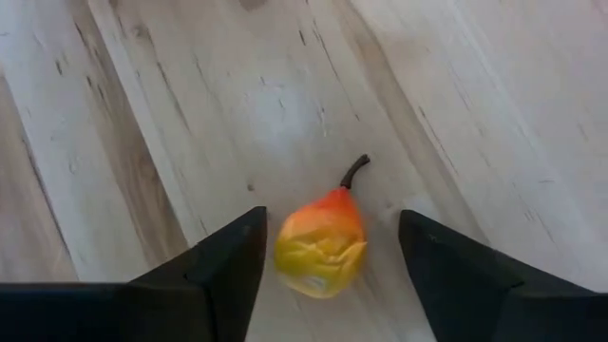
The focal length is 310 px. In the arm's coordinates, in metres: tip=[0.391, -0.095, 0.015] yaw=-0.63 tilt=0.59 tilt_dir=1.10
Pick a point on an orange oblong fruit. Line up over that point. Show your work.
Orange oblong fruit: at (319, 247)
Spot straight below the gripper: (334, 227)
Offset right in the image ~ -0.004 m
Offset up in the image ~ -0.008 m
Image right, in the arm's axes = (cos(yaw), sin(yaw)) = (cos(-0.63), sin(-0.63)) = (0.808, -0.589)
Image up, in the arm's axes = (-sin(yaw), cos(yaw)) = (0.589, 0.808)
Move = offset right * image right + offset up * image up = -0.004 * (0.808, -0.589) + (-0.008) * (0.589, 0.808) = (-0.008, -0.004) m
Target = tip + move = (0.391, -0.095) + (-0.008, -0.004) = (0.383, -0.099) m
Distance to move = sqrt((-0.008)**2 + (-0.004)**2) = 0.009 m
Lined up to begin with (within 0.02 m)? 0.009 < 0.02, so yes
